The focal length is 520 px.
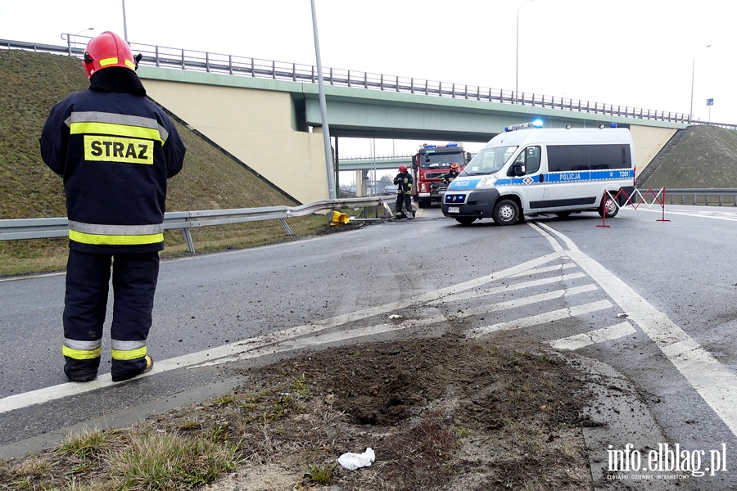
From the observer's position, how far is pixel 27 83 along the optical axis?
861 inches

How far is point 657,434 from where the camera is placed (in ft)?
8.33

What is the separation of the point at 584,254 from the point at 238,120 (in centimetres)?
2251

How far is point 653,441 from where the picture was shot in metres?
2.47

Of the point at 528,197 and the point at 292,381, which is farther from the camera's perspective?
the point at 528,197

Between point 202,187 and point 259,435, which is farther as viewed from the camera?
point 202,187

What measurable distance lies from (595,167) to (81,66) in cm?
2346

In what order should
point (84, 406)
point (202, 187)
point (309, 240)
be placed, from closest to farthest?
1. point (84, 406)
2. point (309, 240)
3. point (202, 187)

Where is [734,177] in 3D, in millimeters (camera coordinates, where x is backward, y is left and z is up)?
(-46156, -32558, 6075)

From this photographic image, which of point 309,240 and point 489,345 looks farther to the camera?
point 309,240

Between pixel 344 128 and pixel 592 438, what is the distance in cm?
3414

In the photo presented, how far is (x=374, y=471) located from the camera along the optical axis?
87.7 inches

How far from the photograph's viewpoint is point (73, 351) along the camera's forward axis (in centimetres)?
347

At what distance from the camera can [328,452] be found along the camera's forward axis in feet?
7.88

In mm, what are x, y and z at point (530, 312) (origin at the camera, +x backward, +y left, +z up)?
(-5098, -1587, -655)

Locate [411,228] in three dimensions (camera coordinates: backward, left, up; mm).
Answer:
(-15406, -1275, 498)

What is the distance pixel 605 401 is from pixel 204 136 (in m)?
26.5

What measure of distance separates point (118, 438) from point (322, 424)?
1.00 metres

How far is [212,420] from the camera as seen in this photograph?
274 centimetres

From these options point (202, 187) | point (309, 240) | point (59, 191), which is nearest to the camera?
point (309, 240)

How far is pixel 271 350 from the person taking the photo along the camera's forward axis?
13.4ft

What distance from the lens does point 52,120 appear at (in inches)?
134

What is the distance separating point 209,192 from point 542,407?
20.4 m
